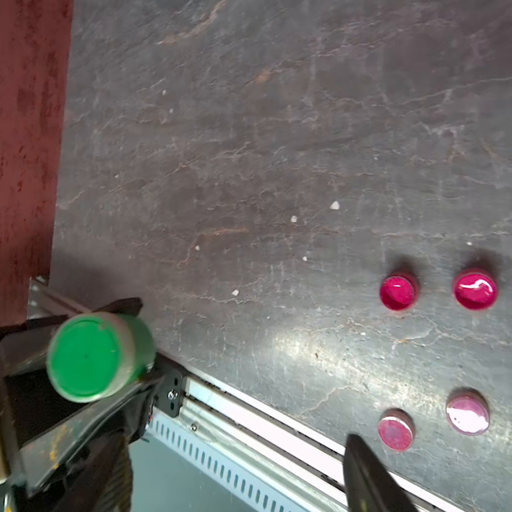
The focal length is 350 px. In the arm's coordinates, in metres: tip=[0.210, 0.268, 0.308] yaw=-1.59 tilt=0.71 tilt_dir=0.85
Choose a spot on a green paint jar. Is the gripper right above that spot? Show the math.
Green paint jar: at (103, 352)
Spot straight below the gripper: (402, 310)
Offset right in the picture ≈ -0.072 m
Offset up in the picture ≈ 0.014 m (as if seen from straight overhead; perspective puts the point's pixel below the landing spot)
Picture right, in the arm's axes = (cos(yaw), sin(yaw)) = (cos(-1.59), sin(-1.59)) = (-0.019, -1.000)
Picture up, in the arm's axes = (-sin(yaw), cos(yaw)) = (1.000, -0.019)
Move = offset right × picture right + offset up × picture up = -0.072 × (-0.019, -1.000) + 0.014 × (1.000, -0.019) = (0.015, 0.072) m
Target = tip + move = (0.210, 0.268) + (0.015, 0.072) = (0.225, 0.340) m
Distance to move = √(0.015² + 0.072²) = 0.074 m
Lined up (within 0.02 m)? 0.074 ≥ 0.02, so no
